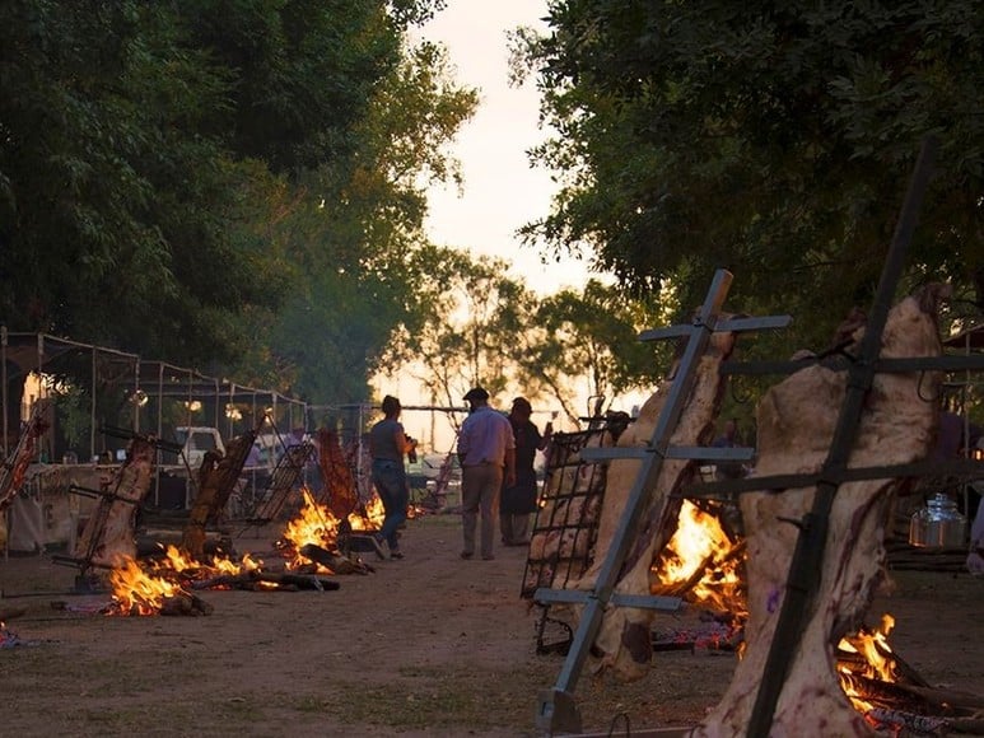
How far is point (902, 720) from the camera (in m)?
8.398
